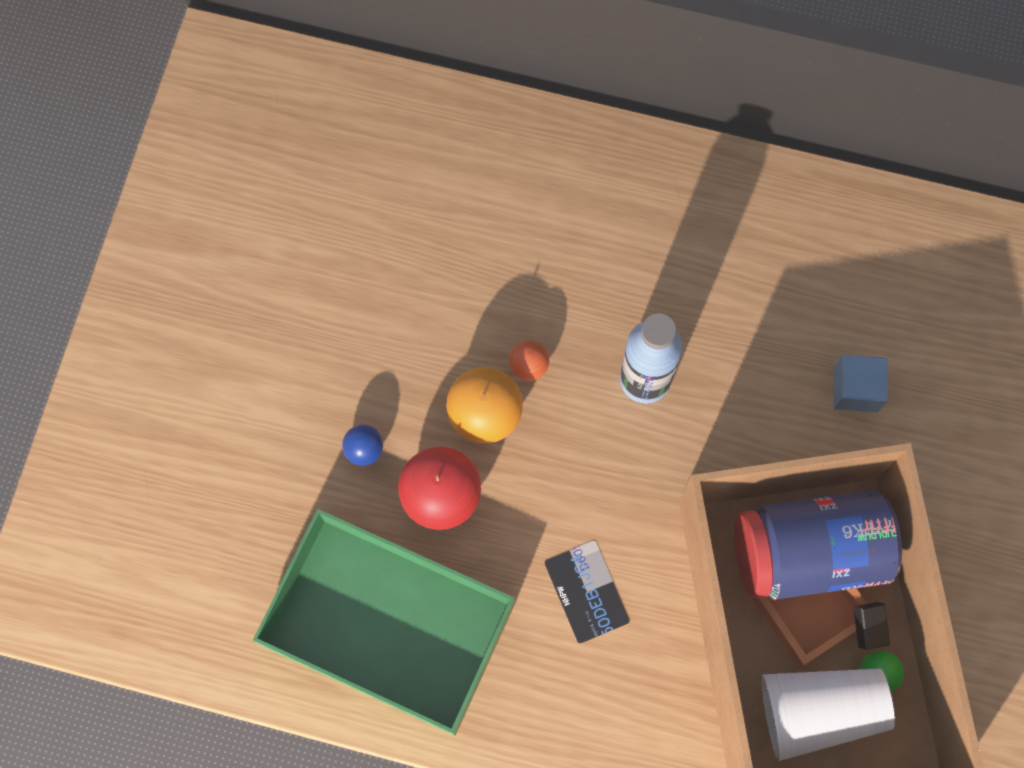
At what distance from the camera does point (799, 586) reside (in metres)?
1.38

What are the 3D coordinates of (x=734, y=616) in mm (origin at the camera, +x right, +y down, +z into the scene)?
(211, 220, 1472)

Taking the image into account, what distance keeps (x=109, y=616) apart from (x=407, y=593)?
285 millimetres

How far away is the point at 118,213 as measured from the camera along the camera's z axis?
1.59 m

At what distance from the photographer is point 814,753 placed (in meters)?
1.44

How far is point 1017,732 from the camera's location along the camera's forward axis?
144.3cm

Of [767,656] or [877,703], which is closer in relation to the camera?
[877,703]

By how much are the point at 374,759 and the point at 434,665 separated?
898 millimetres

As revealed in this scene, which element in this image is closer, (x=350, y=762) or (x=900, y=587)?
(x=900, y=587)

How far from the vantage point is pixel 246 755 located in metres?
2.30

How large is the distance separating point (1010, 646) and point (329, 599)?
64.6 centimetres

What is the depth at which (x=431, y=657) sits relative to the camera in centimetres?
146.3

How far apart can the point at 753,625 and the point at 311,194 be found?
0.62 m

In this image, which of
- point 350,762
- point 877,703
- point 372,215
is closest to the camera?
point 877,703

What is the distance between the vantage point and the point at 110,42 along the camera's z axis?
8.618 ft

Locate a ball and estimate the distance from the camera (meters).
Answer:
(362, 444), 1.483 meters

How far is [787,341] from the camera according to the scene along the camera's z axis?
5.082 feet

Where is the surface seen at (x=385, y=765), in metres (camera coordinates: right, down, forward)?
(-0.187, 0.564, 2.297)
